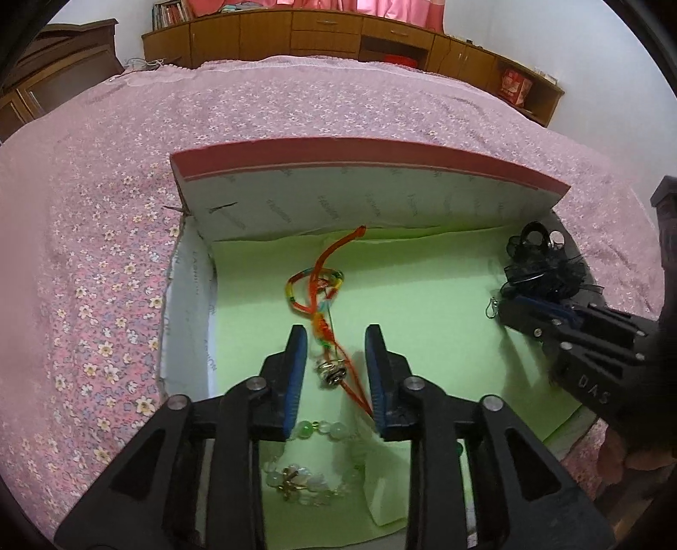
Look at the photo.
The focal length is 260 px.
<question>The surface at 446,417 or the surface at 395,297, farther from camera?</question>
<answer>the surface at 395,297</answer>
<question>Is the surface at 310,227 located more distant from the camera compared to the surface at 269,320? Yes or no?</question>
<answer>yes</answer>
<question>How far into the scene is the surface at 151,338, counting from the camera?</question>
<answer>roughly 12.6 centimetres</answer>
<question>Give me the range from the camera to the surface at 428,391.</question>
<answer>roughly 7.3 centimetres</answer>
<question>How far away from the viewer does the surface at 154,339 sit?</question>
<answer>roughly 12.7 centimetres</answer>
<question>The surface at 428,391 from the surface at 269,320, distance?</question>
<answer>roughly 8.5 centimetres</answer>
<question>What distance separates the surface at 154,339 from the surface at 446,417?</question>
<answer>roughly 15.3 centimetres</answer>
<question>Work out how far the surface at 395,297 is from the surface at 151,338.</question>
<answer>roughly 14.7 centimetres</answer>
